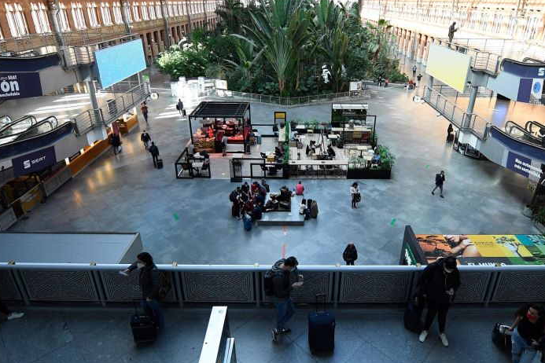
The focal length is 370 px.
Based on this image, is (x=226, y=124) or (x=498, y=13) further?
(x=498, y=13)

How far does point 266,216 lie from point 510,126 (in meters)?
10.1

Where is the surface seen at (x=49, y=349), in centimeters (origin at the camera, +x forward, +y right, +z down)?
(502, -280, 211)

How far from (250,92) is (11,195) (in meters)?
18.6

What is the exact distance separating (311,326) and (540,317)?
255 centimetres

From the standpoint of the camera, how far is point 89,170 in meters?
17.9

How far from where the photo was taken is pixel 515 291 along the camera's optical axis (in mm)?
5038

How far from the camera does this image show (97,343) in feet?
16.5

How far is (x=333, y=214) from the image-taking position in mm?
13427

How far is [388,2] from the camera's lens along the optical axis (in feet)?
198

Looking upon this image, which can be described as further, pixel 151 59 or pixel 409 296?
pixel 151 59

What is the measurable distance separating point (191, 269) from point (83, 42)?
20.0 meters

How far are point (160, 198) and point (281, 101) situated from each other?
1520 centimetres

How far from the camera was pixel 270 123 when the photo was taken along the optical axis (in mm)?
23559

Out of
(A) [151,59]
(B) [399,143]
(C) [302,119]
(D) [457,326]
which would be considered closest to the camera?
(D) [457,326]

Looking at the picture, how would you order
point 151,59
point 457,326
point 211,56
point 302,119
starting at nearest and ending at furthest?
point 457,326 < point 302,119 < point 211,56 < point 151,59

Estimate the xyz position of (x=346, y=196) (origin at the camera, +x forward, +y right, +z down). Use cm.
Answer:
(1472, 304, 59)

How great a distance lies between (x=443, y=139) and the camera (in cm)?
2060

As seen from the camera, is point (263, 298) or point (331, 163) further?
point (331, 163)

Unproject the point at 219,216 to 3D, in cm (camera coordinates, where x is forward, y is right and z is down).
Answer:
(1351, -187, 122)

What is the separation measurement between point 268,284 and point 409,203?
11.0 m

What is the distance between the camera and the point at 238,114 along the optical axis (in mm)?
18634

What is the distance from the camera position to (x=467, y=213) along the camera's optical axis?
13.3 meters
